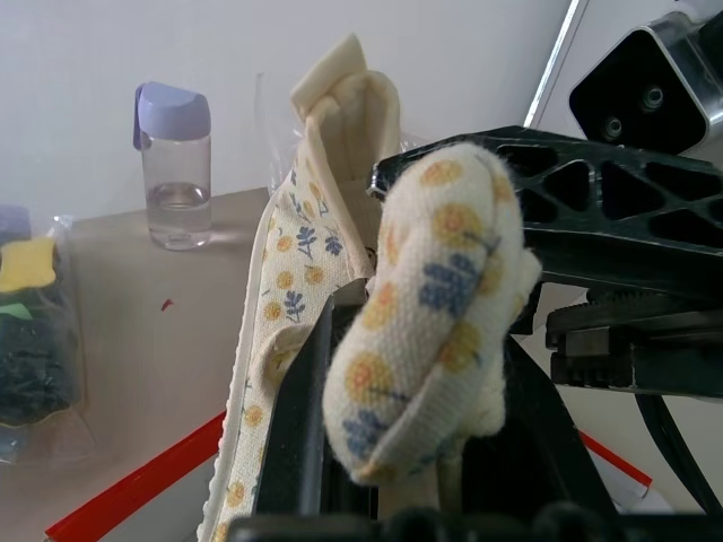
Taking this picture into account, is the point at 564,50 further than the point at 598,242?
Yes

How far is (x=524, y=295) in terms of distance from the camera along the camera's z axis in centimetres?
5.7

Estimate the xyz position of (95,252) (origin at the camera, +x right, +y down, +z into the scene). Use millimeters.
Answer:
(-247, -21, 411)

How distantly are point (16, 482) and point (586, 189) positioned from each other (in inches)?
12.03

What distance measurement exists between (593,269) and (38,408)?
0.294 meters

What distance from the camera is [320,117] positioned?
0.331ft

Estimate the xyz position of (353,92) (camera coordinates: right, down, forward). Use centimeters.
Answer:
(-0.2, -4.2, 10.1)

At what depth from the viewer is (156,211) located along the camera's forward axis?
14.34 inches

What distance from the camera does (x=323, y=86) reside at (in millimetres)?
103

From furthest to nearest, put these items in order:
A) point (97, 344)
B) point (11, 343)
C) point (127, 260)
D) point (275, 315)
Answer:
point (127, 260), point (97, 344), point (11, 343), point (275, 315)

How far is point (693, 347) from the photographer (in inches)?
3.70

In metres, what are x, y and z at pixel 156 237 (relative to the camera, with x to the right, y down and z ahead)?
(-0.199, -0.036, 0.432)

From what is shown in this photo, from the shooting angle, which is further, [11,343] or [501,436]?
[11,343]

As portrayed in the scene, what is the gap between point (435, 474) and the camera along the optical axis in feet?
0.196

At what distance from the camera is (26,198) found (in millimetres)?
350

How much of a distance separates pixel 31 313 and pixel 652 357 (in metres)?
0.331

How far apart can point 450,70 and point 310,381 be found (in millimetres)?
698

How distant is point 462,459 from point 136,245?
17.26 inches

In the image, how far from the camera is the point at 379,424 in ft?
0.170

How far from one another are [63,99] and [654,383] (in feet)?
1.377

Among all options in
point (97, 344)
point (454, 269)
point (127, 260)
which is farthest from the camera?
point (127, 260)

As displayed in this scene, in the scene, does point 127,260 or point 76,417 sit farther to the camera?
point 127,260

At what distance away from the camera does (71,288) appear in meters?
0.362
